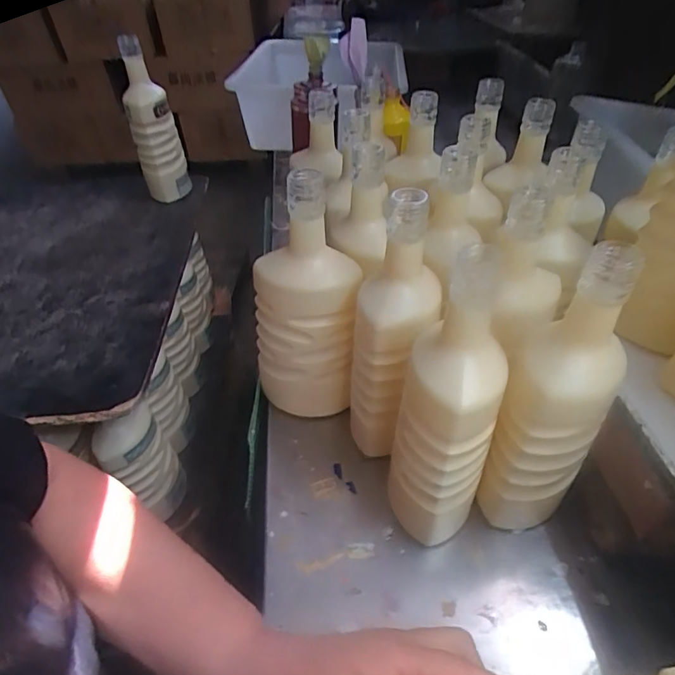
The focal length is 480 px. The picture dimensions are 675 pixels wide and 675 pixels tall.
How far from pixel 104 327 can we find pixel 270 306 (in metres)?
0.280

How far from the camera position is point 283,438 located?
49.1 centimetres

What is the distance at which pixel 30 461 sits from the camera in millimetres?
311

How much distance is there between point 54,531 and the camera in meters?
0.303

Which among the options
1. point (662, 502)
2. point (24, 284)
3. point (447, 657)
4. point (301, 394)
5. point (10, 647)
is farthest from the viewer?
point (24, 284)

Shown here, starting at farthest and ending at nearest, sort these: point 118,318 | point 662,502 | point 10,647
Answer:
1. point 118,318
2. point 662,502
3. point 10,647

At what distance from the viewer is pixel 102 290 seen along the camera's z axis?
648mm

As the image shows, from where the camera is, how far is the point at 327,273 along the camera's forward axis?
415 millimetres

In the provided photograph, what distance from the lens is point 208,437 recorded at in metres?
0.872

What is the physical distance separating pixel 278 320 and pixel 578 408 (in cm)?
25.2

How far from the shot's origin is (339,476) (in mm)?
467

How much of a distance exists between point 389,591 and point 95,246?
642 mm

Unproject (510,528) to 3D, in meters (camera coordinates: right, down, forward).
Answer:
(0.150, 0.166, 0.419)

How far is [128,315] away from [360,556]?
41.3 centimetres

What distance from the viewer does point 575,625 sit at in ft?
1.200

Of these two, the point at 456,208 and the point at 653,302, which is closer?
the point at 653,302

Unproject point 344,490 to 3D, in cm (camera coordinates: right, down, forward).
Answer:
(0.7, 14.4, 45.3)

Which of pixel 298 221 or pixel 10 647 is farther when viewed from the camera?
pixel 298 221

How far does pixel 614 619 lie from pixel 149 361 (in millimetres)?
498

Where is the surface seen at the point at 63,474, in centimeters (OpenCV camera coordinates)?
(-18.9, 9.5, 33.3)

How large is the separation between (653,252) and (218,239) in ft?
4.921

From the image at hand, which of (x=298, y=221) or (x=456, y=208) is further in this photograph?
(x=456, y=208)

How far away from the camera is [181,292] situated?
0.801 metres
